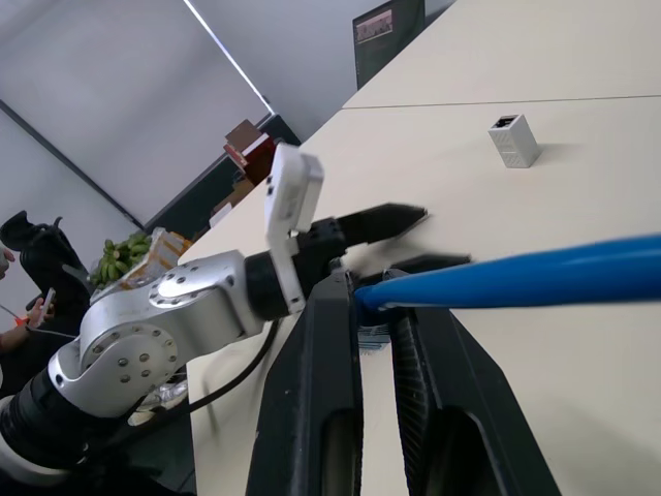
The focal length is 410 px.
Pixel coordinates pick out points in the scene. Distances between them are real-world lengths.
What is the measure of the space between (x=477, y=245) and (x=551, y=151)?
0.097 metres

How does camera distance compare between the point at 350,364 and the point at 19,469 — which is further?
the point at 19,469

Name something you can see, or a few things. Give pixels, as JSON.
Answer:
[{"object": "cable", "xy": [537, 274]}]

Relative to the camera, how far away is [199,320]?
0.264 metres

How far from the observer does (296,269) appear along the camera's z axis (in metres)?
0.268

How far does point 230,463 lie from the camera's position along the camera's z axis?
268mm

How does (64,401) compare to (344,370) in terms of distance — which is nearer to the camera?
(344,370)

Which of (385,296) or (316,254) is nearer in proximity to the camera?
(385,296)

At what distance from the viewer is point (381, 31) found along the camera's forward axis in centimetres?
104.8

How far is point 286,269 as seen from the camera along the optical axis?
0.868 ft

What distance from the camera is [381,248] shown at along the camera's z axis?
1.097 ft

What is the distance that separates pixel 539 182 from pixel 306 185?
0.527 ft

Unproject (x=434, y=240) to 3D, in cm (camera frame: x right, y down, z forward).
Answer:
(7.9, -0.6, 29.8)

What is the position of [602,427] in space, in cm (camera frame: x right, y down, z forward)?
(10.5, 6.8, 15.2)

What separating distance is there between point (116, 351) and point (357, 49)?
114.4 centimetres

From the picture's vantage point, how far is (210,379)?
0.361 meters

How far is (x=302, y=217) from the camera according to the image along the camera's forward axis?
0.834 feet

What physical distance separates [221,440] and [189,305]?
107 millimetres
